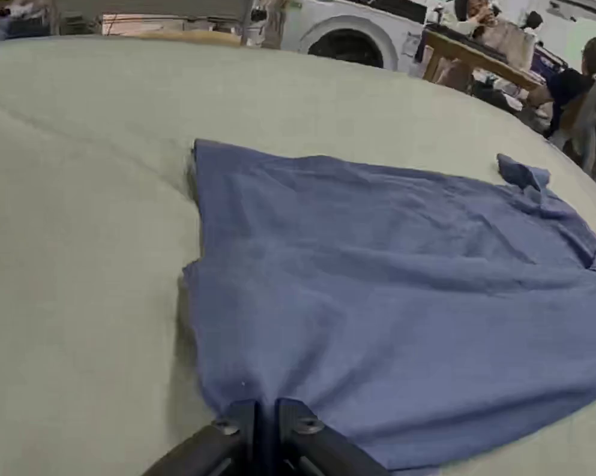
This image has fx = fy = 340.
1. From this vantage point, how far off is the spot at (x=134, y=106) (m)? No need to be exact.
0.39
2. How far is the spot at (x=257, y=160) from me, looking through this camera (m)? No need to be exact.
0.32
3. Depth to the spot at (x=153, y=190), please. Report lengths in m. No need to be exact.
0.27
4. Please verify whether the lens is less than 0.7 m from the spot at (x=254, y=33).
no
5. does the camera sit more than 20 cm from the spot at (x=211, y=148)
yes
